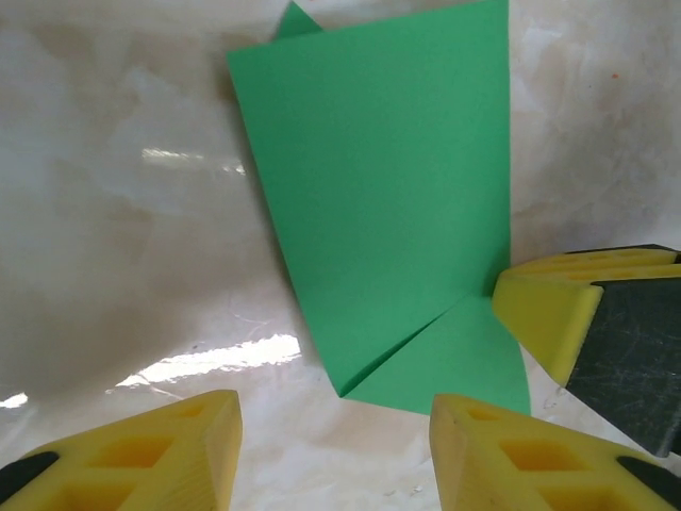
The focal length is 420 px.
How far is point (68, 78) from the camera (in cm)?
8.4
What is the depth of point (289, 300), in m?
0.124
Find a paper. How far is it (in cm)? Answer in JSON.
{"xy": [377, 122], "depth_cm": 12.2}
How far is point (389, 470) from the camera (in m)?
0.167
